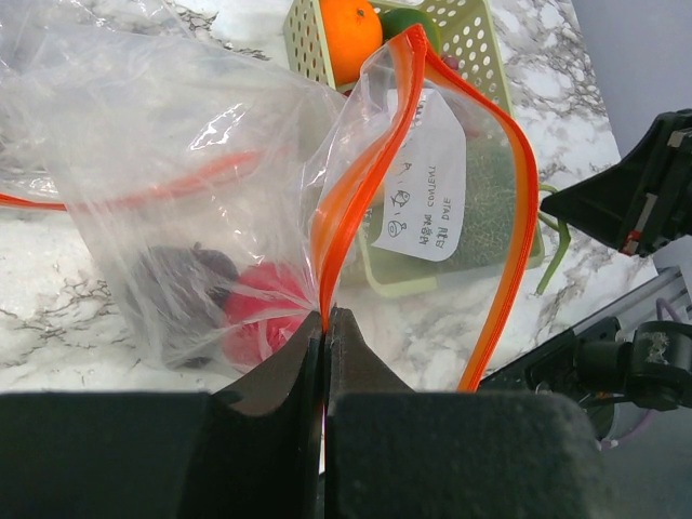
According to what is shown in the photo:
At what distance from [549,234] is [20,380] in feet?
1.862

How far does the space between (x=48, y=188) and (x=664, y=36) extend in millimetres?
796

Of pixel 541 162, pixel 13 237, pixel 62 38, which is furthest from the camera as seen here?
pixel 541 162

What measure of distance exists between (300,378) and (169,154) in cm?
28.3

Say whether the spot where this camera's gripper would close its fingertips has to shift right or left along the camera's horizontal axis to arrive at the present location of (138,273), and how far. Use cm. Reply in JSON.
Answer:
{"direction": "left", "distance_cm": 14.4}

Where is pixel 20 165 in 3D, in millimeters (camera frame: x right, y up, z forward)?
(-231, 69, 293)

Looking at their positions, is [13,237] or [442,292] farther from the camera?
[442,292]

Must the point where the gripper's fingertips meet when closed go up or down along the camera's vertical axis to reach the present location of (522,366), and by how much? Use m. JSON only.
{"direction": "down", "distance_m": 0.100}

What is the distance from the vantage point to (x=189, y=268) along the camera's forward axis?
1.015 ft

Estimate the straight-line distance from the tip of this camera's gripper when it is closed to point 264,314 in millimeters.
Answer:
165

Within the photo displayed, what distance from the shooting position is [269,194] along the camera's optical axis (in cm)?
33.6

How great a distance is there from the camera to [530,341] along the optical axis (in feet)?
1.673

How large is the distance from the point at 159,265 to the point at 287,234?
9.6cm

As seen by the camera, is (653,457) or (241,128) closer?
(241,128)

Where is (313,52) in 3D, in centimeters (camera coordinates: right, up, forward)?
(-3.1, 17.7, 35.0)

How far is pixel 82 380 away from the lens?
0.293 metres

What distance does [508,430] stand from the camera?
3.1cm

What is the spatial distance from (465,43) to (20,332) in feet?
1.575

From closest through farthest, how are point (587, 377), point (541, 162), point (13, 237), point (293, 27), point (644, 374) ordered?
point (13, 237) < point (293, 27) < point (644, 374) < point (587, 377) < point (541, 162)

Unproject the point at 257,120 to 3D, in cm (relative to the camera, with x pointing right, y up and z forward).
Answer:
(-7.4, 11.6, 34.0)

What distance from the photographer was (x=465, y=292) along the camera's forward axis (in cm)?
47.2

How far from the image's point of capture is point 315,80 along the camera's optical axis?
0.354m

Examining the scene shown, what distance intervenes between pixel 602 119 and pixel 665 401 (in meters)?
0.445

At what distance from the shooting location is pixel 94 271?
1.003ft

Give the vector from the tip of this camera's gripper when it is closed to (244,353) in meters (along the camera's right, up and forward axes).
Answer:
(-0.072, -0.048, 0.170)

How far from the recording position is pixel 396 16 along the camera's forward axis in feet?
1.295

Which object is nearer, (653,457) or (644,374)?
(644,374)
